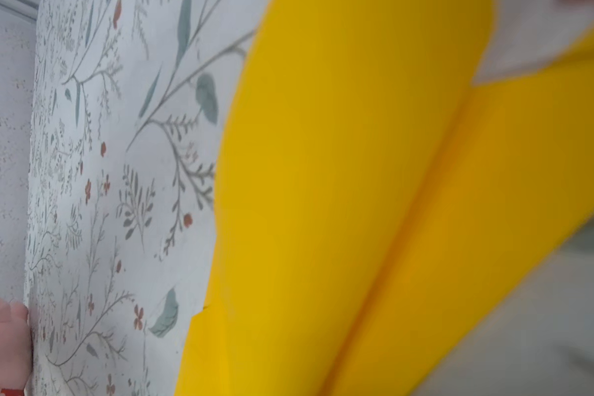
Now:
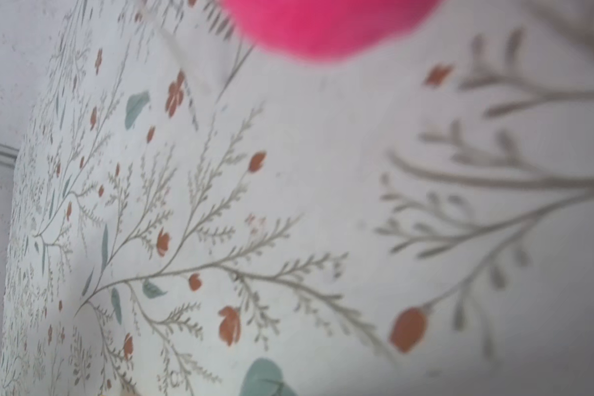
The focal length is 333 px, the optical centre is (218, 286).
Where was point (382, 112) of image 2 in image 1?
out of view
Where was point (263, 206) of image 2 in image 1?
out of view
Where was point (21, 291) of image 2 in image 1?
[48, 158]
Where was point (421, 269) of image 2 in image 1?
out of view
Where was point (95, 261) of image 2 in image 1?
[166, 53]
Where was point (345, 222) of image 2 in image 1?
out of view
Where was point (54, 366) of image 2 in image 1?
[95, 225]
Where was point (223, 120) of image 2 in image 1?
out of view
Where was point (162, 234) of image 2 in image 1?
out of view
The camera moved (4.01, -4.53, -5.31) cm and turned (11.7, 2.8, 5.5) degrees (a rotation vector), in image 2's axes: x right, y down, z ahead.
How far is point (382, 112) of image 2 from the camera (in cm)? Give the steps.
In image 1: out of view, so can't triangulate
Depth by eye ≈ 7.0 cm
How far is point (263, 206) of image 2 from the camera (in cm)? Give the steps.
In image 1: out of view, so can't triangulate
Depth by eye ≈ 9.6 cm
